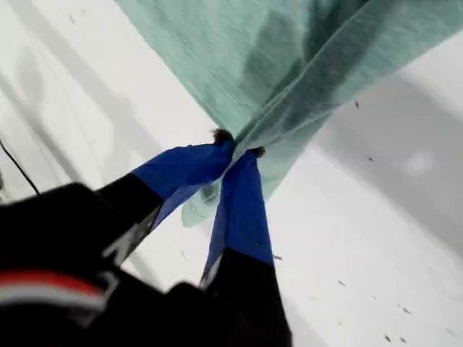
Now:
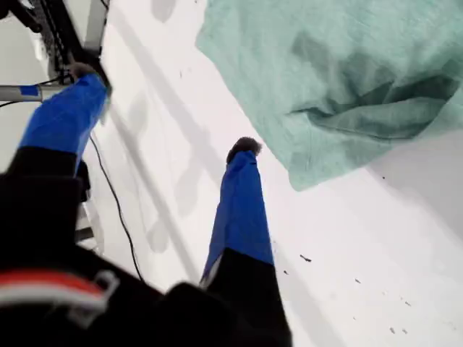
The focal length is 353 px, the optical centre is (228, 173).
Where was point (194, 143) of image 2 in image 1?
[115, 119]
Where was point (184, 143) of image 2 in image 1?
[103, 119]
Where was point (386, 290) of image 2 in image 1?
[379, 296]
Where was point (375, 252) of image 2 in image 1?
[363, 254]
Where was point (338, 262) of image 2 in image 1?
[315, 263]
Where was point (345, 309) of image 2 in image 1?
[328, 313]
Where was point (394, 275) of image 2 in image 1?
[389, 280]
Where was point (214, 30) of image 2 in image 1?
out of view
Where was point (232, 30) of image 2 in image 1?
out of view
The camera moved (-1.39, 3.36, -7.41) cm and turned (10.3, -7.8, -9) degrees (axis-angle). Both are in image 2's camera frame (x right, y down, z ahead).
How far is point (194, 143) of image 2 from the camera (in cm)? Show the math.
Match in image 1: (115, 119)
Lens distortion: small
With the camera's turn undone = (115, 119) rotated by (-10.3, 7.8, 9) degrees = (172, 171)
Parallax in y = 171 - 143 = 28 px
Pixels from centre = 171 - 173 = -2 px
Depth = (focal length * move down - pixels from centre * move ahead) / parallax = (353 * 3.36 - (-2) * (-7.41)) / 28 = (1186.08 - 14.82) / 28 = 1171.26 / 28 = 41.8 cm
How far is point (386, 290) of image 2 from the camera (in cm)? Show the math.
Match in image 1: (379, 296)
Lens distortion: small
With the camera's turn undone = (379, 296) rotated by (-10.3, 7.8, 9) degrees = (427, 416)
Parallax in y = 416 - 290 = 126 px
Pixels from centre = 416 - 173 = 243 px
Depth = (focal length * move down - pixels from centre * move ahead) / parallax = (353 * 3.36 - 243 * (-7.41)) / 126 = (1186.08 - (-1800.63)) / 126 = 2986.71 / 126 = 23.7 cm
